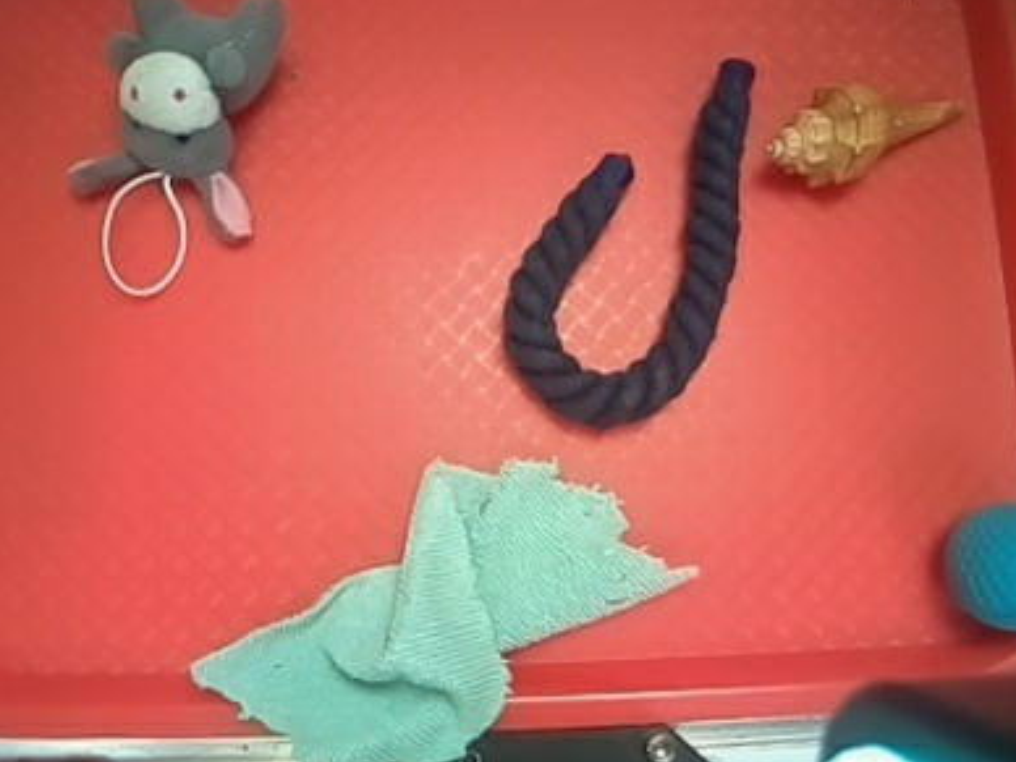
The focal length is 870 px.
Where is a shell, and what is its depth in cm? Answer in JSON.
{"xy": [841, 134], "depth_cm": 28.4}
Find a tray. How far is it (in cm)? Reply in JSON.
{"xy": [113, 483], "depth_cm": 27.5}
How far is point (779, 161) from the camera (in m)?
0.288
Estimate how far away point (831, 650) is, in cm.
28.1
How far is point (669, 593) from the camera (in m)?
0.279
